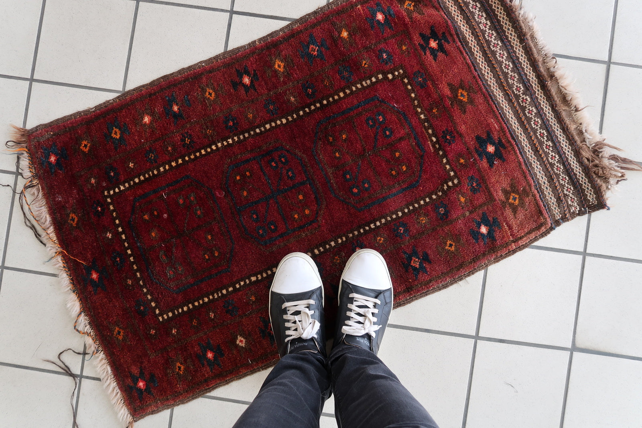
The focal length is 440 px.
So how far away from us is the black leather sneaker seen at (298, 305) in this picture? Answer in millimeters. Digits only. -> 1147
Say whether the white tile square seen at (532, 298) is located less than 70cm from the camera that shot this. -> Nope
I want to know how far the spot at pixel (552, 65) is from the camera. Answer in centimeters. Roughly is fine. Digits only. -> 118
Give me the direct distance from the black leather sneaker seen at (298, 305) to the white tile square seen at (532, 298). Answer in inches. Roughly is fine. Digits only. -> 25
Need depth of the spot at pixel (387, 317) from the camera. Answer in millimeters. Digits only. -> 1172
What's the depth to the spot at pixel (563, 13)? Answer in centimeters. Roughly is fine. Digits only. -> 119
